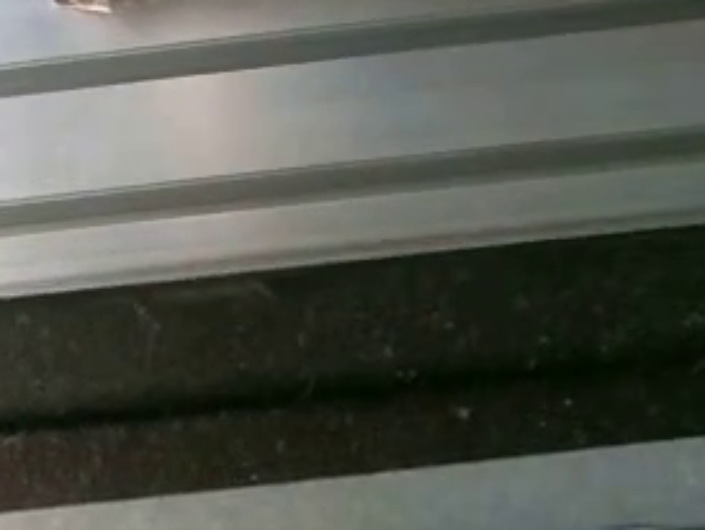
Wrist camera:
Prompt: What's the camera's distance to pixel (479, 160)? [cm]
Response: 26.9 cm

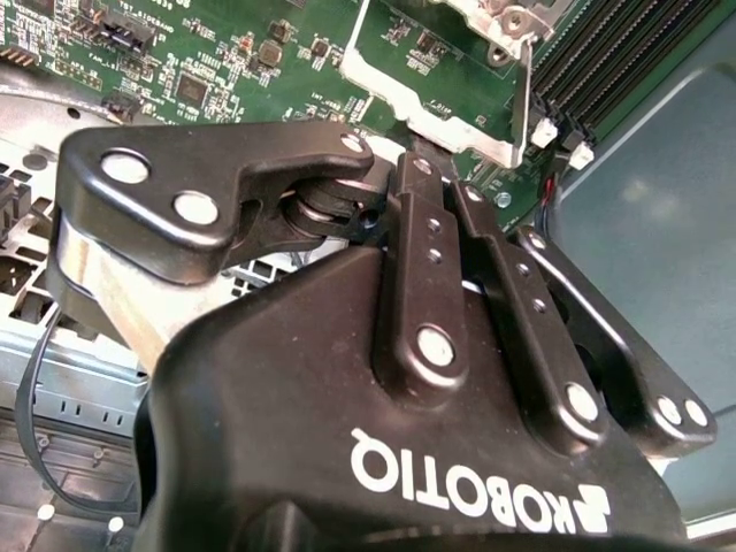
Prompt: What's the camera's distance to pixel (309, 441)? [cm]
Response: 6.1 cm

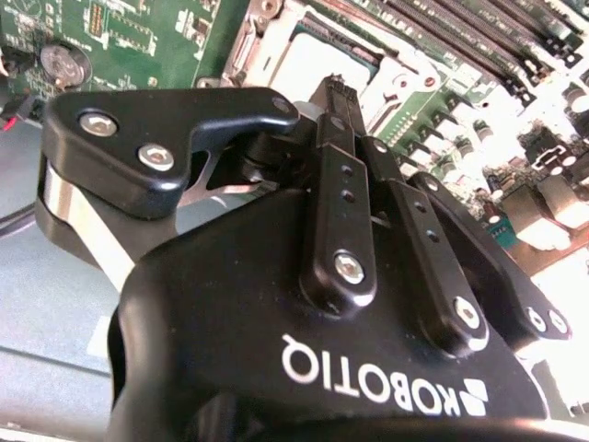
Prompt: What's the camera's distance to pixel (391, 312)? [cm]
Response: 8.1 cm

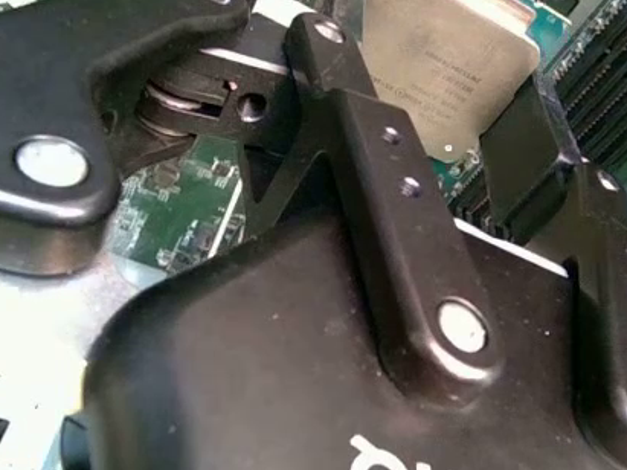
Prompt: What's the camera's distance to pixel (435, 255)? [cm]
Response: 7.9 cm

